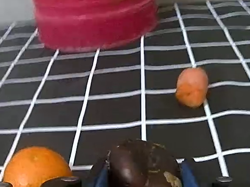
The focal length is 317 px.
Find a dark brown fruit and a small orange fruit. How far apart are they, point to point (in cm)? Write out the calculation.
Dark brown fruit: pixel (142, 173), depth: about 12.6 cm
Small orange fruit: pixel (191, 87), depth: about 22.4 cm
Offset across the image: about 4.9 cm
Depth offset = 22.4 - 12.6 = 9.8 cm
Straight-line distance = sqrt(offset across the image^2 + depth offset^2) = sqrt(4.9^2 + 9.8^2) = 11.0 cm
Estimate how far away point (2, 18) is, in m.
0.45
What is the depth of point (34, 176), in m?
0.14
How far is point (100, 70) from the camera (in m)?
0.29
